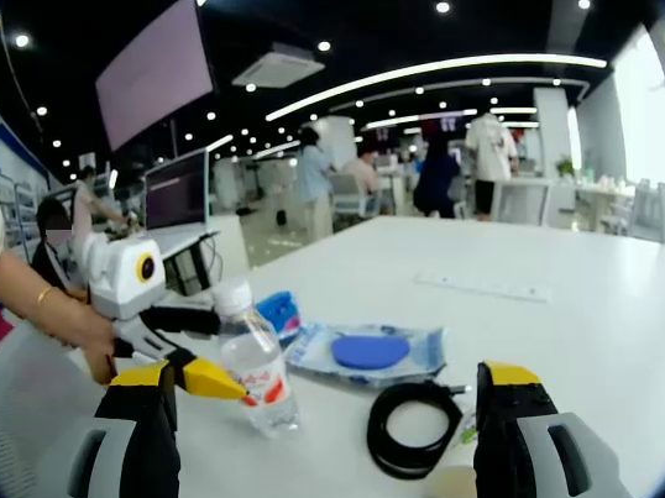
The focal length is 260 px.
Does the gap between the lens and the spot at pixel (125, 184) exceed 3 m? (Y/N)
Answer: Y
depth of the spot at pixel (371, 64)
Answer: around 3.41 m
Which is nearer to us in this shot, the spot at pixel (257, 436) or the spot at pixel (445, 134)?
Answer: the spot at pixel (257, 436)
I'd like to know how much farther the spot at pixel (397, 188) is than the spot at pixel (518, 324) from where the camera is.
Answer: around 3.49 m
